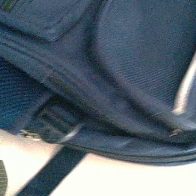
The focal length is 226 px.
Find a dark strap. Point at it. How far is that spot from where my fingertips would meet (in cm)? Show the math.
Where the fingertips would meet: at (113, 170), depth: about 9.3 cm
Dark strap: at (41, 185), depth: about 21.5 cm
Ahead = object depth - fingertip depth = 21.5 - 9.3 = 12.2 cm
Right of the fingertips: about -6.7 cm
Down from the fingertips: about 6.0 cm
Total distance = sqrt(ahead^2 + right^2 + down^2) = sqrt(12.2^2 + (-6.7)^2 + 6.0^2) = 15.2 cm
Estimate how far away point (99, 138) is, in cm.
20.2
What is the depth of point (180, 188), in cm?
28.4
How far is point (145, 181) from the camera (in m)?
0.27
